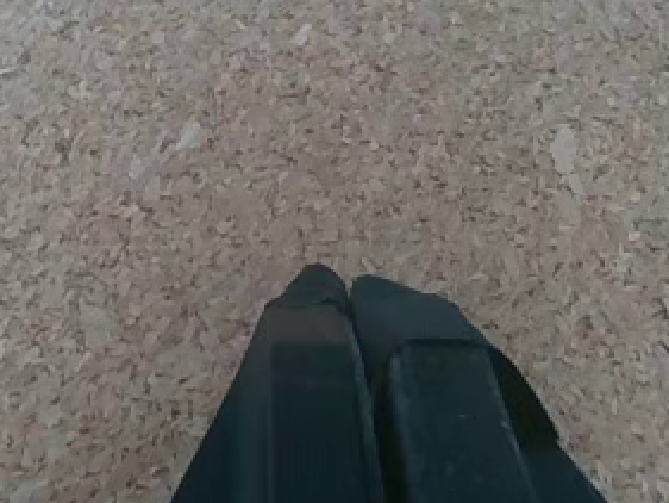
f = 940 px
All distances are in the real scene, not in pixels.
The distance separating the point at <132, 46> and the point at <577, 58> is roughly 6 cm.
From the lens, the point at <13, 151> is about 12 cm away.
The point at <458, 27> has a depth from the camera of 14 cm.
The distance between the camera and the point at <415, 20> comes out to 14 cm.
In camera coordinates, the point at <577, 58> has a depth of 14 cm.
Measured point to point, the point at <13, 151> and the point at <346, 5> are 5 cm apart.
